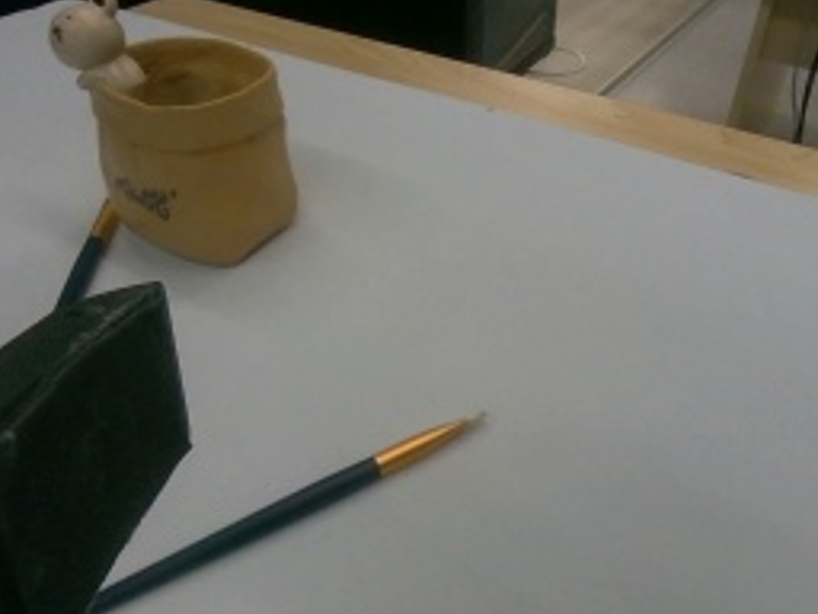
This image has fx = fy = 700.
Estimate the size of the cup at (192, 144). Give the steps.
True size ≈ 10.3 cm
Opposite edges: (176, 39), (212, 263)
Size in pixels = sqrt((212 - 176)^2 + (263 - 39)^2) = 227 px
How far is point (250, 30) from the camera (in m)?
0.579
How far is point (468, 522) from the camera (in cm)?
22.0
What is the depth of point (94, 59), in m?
0.268
